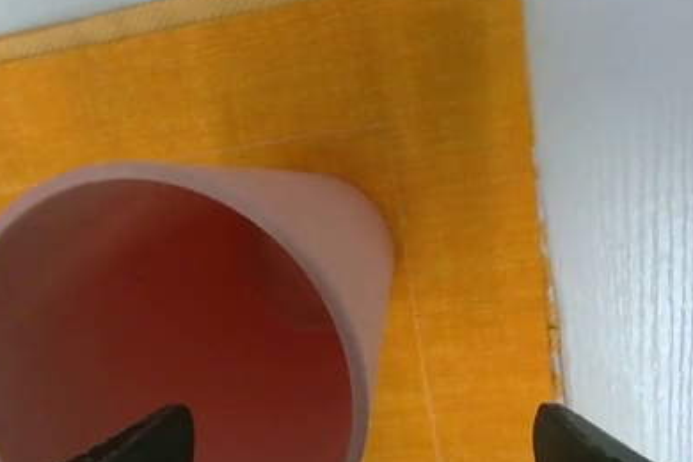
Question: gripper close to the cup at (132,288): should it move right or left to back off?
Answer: right

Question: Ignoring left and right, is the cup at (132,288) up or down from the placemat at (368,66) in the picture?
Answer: down

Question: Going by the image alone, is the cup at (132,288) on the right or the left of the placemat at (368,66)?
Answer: left

